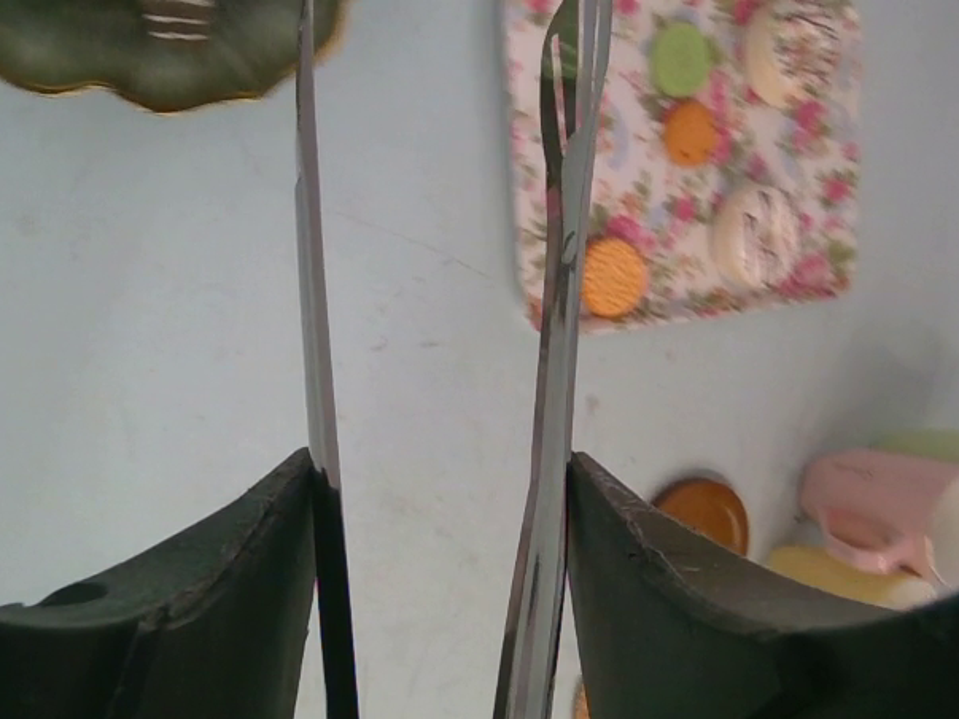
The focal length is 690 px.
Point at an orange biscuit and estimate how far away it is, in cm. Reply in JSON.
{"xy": [613, 266], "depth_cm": 42.5}
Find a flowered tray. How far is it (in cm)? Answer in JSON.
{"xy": [791, 150], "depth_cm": 49.3}
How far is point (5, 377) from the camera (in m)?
0.307
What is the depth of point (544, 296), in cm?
42.7
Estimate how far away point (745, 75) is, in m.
0.463
